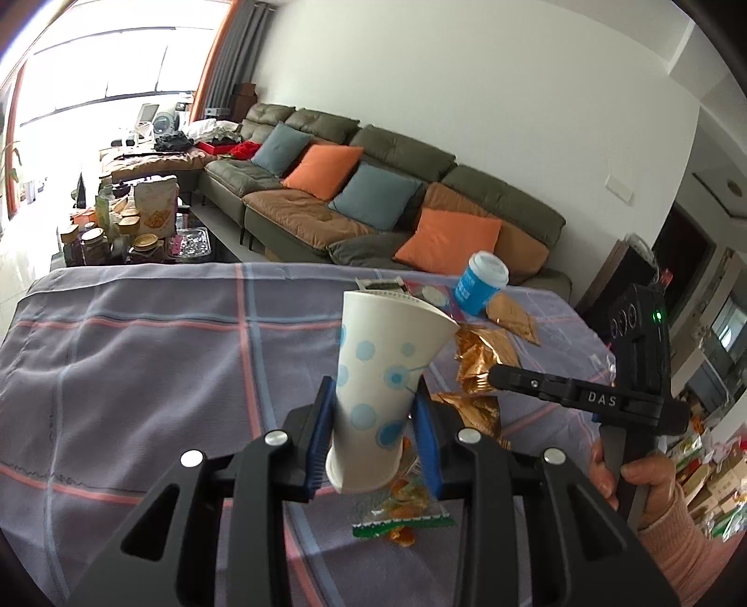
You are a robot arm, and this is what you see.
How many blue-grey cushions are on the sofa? Two
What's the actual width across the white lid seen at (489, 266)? 6 cm.
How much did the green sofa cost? Can't tell from the photo
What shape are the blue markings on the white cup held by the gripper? Round dots
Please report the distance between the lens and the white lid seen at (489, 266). 34 cm.
